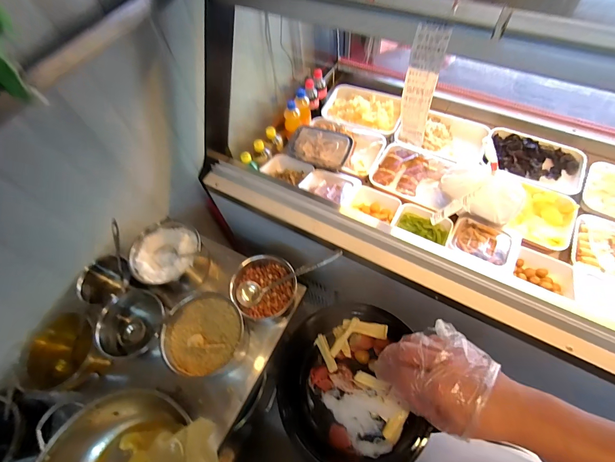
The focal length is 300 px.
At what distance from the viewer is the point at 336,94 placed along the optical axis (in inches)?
51.26

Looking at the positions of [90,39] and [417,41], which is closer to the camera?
[417,41]

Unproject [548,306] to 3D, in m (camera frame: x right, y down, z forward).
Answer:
(0.500, 0.156, 0.627)

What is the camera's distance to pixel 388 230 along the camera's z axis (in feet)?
2.838

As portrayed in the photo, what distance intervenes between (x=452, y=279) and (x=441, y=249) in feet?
0.352

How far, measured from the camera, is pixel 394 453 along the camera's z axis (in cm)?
42.3

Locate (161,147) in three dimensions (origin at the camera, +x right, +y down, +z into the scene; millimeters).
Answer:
(-425, -241, 881)

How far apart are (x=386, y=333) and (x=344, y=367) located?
88mm

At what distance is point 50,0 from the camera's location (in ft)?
1.766

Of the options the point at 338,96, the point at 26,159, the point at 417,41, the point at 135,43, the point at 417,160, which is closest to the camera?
the point at 417,41

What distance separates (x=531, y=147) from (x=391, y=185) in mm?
516

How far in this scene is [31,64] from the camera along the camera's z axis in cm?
53.0

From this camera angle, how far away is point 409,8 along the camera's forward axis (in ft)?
1.638

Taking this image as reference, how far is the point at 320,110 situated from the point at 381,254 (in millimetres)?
786

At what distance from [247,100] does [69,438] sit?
3.656ft

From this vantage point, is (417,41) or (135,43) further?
(135,43)

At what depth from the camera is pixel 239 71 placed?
1110mm

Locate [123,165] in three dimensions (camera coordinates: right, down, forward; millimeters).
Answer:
(-478, -169, 787)

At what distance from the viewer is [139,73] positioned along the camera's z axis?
0.746 metres

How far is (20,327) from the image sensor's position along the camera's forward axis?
31.64 inches

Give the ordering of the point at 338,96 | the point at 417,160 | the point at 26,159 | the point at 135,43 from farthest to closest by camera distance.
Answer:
1. the point at 338,96
2. the point at 417,160
3. the point at 135,43
4. the point at 26,159

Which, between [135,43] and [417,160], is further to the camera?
[417,160]

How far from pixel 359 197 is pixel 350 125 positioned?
0.394m
